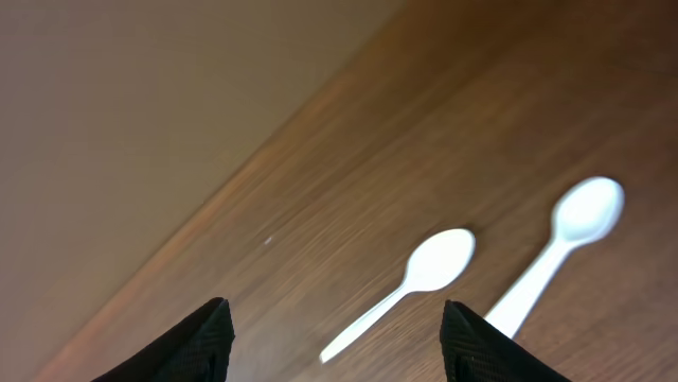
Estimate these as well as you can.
The side of the gripper that the white spoon at (439, 259) is on is the right.
The gripper's remaining advance to be level with the white spoon at (439, 259) is 16.6cm.
